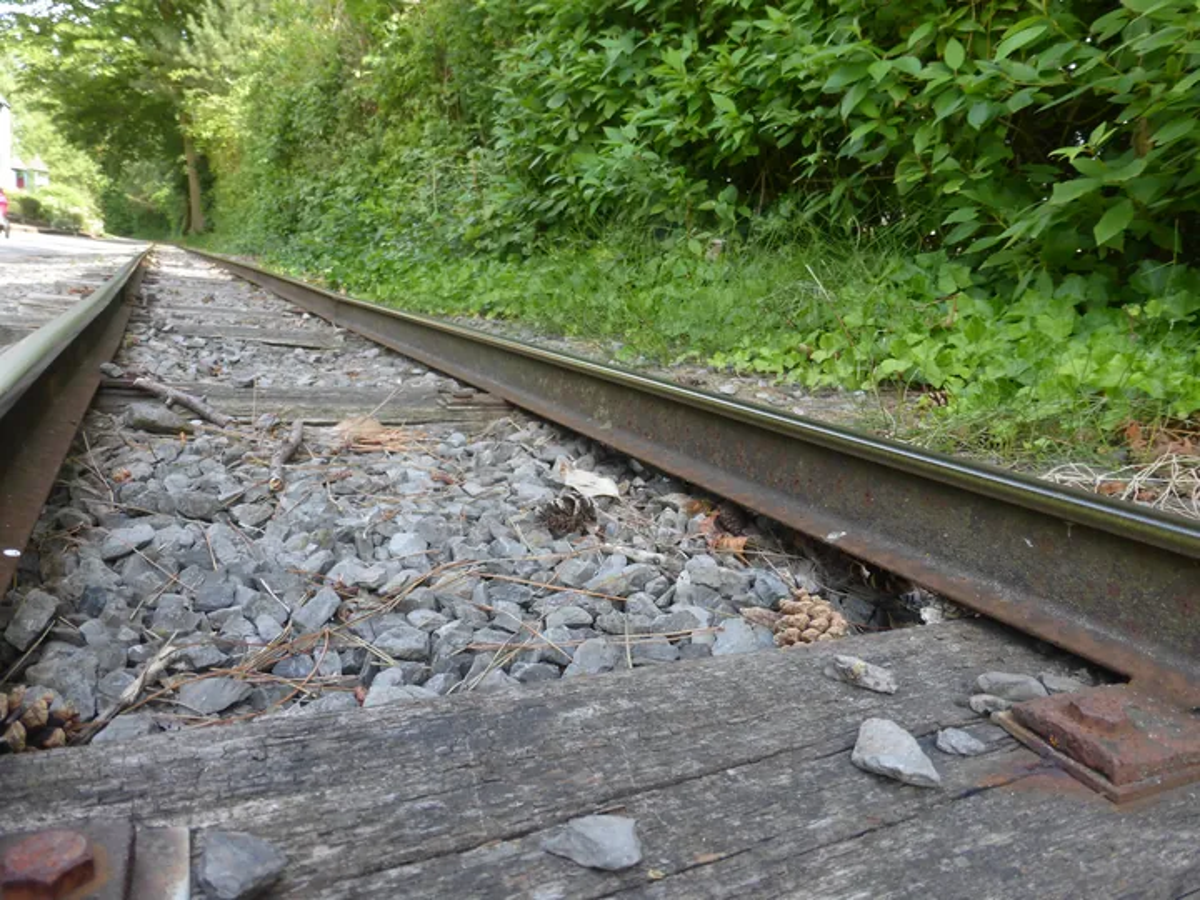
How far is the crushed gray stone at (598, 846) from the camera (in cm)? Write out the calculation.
Edges: (542, 844), (641, 844)
Physical span: about 3.8 cm
Apparent span = 641 - 542 = 99 px
Focal length: about 910 px
Depth = focal length * physical span / apparent span = 910 * 3.8 / 99 = 34.9 cm
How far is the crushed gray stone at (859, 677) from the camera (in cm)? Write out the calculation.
Edges: (829, 662), (897, 688)
Physical span: about 3.8 cm
Apparent span = sqrt((897 - 829)^2 + (688 - 662)^2) = 73 px
Depth = focal length * physical span / apparent span = 910 * 3.8 / 73 = 47.4 cm
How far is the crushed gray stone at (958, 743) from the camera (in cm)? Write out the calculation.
Edges: (935, 738), (986, 746)
Physical span: about 2.4 cm
Apparent span = sqrt((986 - 935)^2 + (746 - 738)^2) = 52 px
Depth = focal length * physical span / apparent span = 910 * 2.4 / 52 = 42.0 cm
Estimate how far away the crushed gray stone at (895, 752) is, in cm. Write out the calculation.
Edges: (850, 753), (940, 782)
Physical span: about 4.2 cm
Apparent span = sqrt((940 - 850)^2 + (782 - 753)^2) = 95 px
Depth = focal length * physical span / apparent span = 910 * 4.2 / 95 = 40.2 cm
